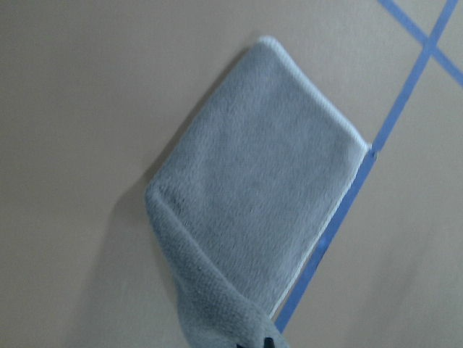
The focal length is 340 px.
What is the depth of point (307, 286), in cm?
25.7
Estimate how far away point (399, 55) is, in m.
0.276
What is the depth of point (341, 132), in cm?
25.9
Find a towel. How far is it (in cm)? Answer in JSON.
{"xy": [243, 199], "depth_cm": 23.7}
